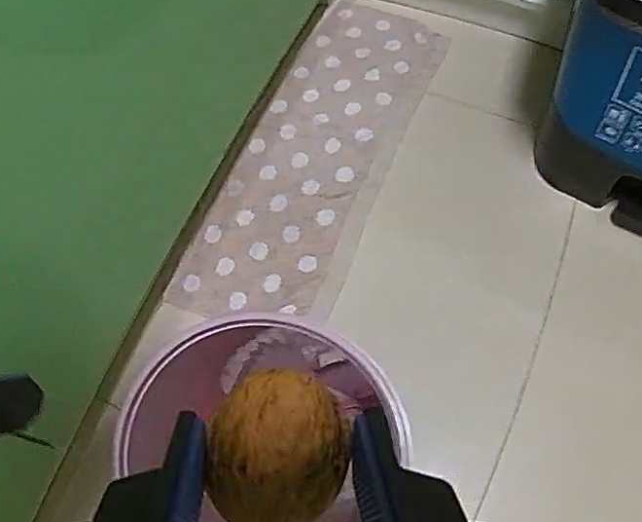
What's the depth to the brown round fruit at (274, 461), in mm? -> The camera is 115 millimetres from the brown round fruit at (274, 461).
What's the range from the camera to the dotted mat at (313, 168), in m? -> Estimated at 0.836 metres.
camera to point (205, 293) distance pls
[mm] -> The depth is 769 millimetres.
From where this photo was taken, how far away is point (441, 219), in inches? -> The depth is 31.0 inches.
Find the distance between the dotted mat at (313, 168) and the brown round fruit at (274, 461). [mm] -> Close to 741 millimetres.
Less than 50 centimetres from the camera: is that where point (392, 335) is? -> No
